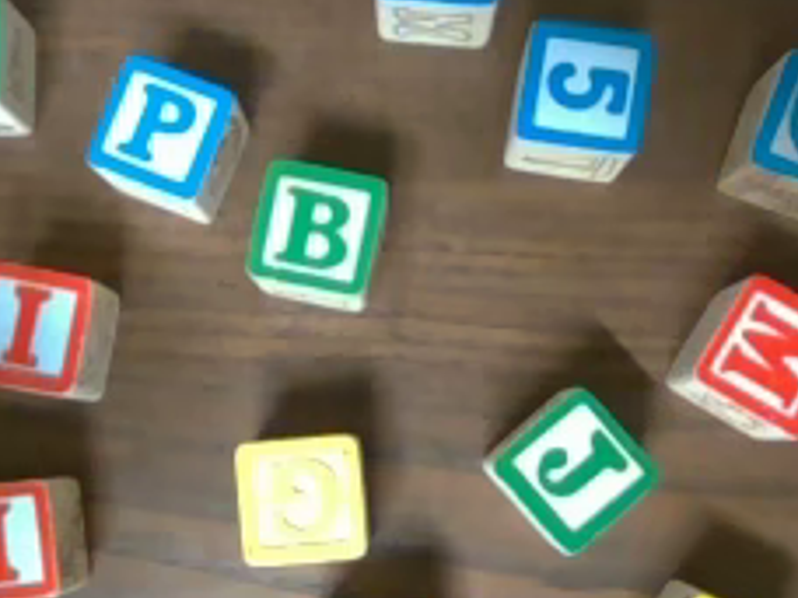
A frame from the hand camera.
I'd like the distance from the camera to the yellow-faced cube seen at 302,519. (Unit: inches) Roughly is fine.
Roughly 11 in.
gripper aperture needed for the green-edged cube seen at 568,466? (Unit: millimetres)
Roughly 30 mm.
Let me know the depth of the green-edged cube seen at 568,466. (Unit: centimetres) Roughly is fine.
Roughly 27 cm.
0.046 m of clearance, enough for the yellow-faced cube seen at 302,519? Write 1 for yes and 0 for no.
1
